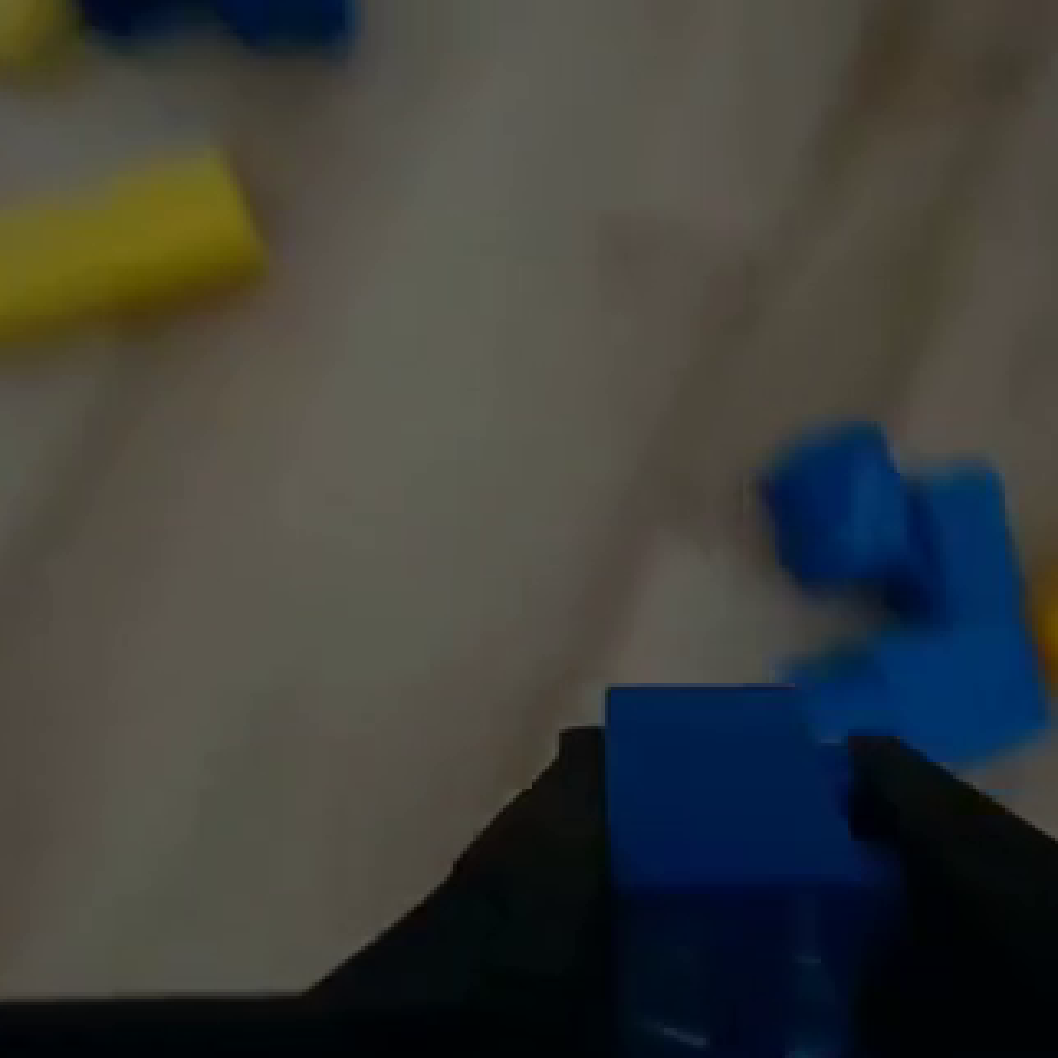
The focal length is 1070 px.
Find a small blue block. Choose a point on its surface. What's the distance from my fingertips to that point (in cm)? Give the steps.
Where the fingertips would meet: pixel (743, 786), depth ≈ 11.0 cm
Small blue block: pixel (829, 487), depth ≈ 24.5 cm
Forward = object depth − fingertip depth = 24.5 − 11.0 = 13.5 cm
Right of the fingertips ≈ 3.2 cm
Down from the fingertips ≈ -4.5 cm
Distance = √(forward² + right² + down²) = √(13.5² + 3.2² + (-4.5)²) = 14.6 cm
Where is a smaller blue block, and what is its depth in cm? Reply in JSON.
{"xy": [941, 688], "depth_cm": 24.4}
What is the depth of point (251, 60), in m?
0.27
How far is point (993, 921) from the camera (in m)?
0.07
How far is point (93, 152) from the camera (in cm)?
25.8
